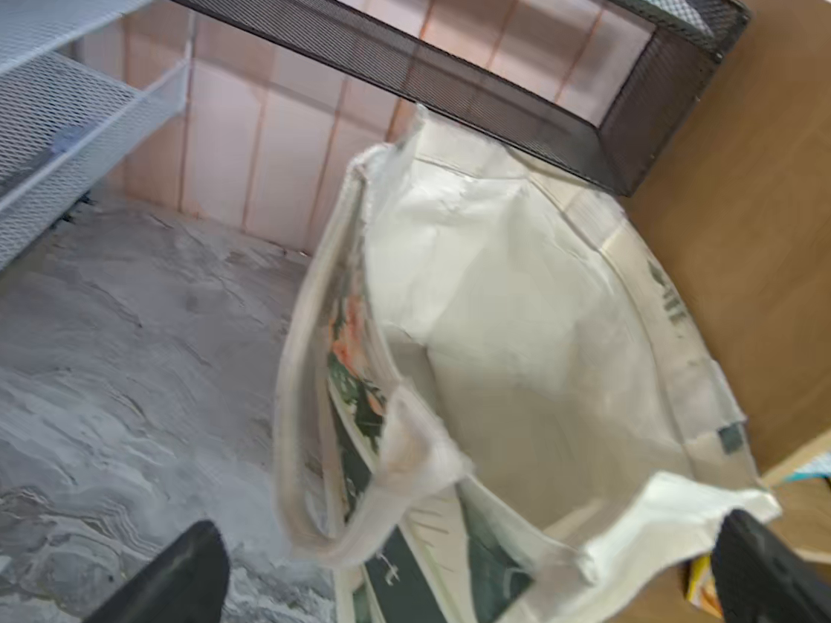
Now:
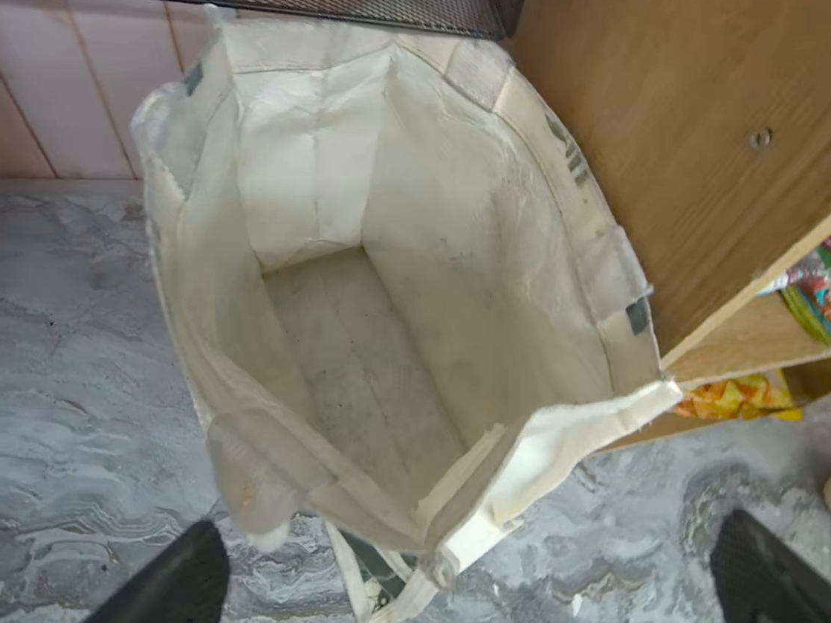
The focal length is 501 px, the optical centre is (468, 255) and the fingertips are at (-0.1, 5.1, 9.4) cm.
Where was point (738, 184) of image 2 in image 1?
out of view
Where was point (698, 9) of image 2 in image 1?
[809, 199]
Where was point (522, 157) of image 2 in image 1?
[617, 294]
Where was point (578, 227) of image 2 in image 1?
[669, 358]
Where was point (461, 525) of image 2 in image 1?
[597, 540]
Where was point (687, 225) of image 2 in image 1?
[785, 363]
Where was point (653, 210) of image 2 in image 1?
[749, 351]
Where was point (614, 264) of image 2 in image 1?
[707, 390]
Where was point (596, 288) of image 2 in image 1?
[686, 410]
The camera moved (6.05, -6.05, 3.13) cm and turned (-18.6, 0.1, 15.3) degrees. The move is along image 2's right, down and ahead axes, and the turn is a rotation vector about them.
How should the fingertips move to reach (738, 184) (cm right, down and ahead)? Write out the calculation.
Match in image 1: out of view, so can't triangulate
Depth ≈ 18.3 cm
Right of the camera = (x - centre x) * depth / focal length = (738 - 468) * 18.3 / 501 = 9.9 cm
Down from the camera = (y - centre y) * depth / focal length = (184 - 255) * 18.3 / 501 = -2.6 cm
From the fingertips = (right, down, depth) - fingertips = (9.9, -2.6, 18.3) - (-0.1, 5.1, 9.4) = (10.0, -7.7, 8.9) cm
Between the fingers? no
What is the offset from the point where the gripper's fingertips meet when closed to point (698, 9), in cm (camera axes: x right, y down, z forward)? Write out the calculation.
Match in image 1: (809, 199)
Lens distortion: small
Without the rotation = (809, 199) rotated by (18.6, -0.1, -15.3) degrees = (798, -81)
Disparity in x = 798 - 698 = 100 px
Pixels from centre = 798 - 468 = 330 px
Depth = (focal length * move right - pixels from centre * move ahead) / disparity = (501 * 6.05 - 330 * 3.13) / 100 = (3031.05 - 1032.9) / 100 = 1998.15 / 100 = 20.0 cm
Right of the camera ≈ 9.2 cm
Down from the camera ≈ -9.2 cm
From the fingertips = (right, down, depth) - fingertips = (9.2, -9.2, 20.0) - (-0.1, 5.1, 9.4) = (9.3, -14.3, 10.6) cm
Between the fingers? no
